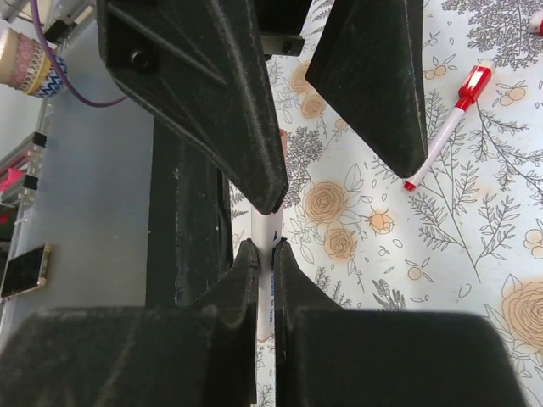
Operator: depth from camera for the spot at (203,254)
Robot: 368mm
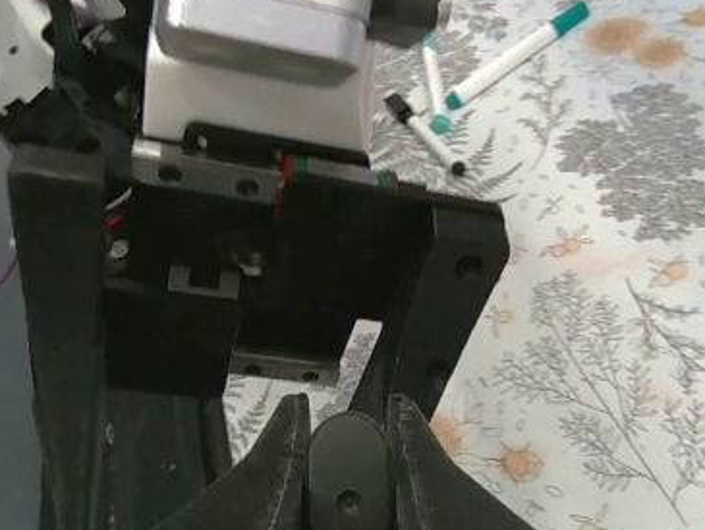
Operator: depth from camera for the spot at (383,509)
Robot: 106mm
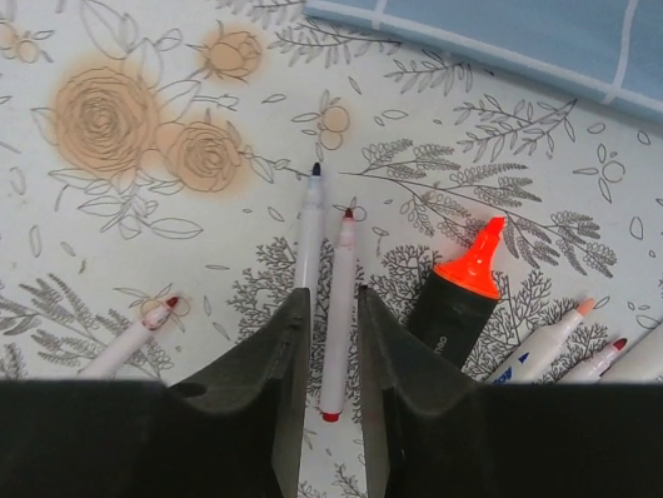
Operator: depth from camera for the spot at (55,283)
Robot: 201mm
